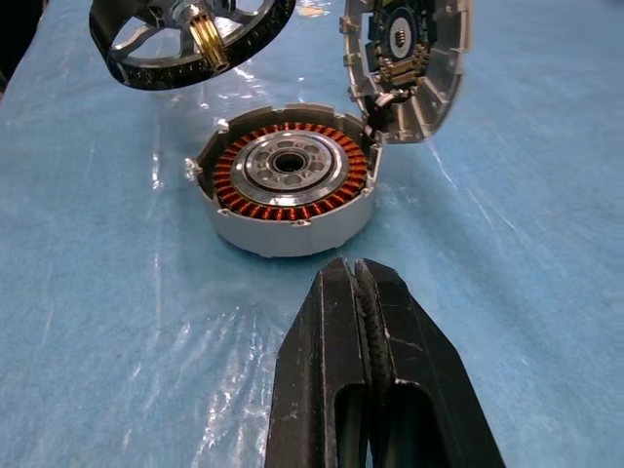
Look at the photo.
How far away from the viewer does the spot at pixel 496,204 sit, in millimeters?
199

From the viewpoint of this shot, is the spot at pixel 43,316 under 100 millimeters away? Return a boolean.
False

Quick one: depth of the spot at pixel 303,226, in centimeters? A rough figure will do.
17

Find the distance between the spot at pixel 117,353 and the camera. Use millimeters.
155

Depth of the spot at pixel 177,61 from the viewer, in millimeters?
158

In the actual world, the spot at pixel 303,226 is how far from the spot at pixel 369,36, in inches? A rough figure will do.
4

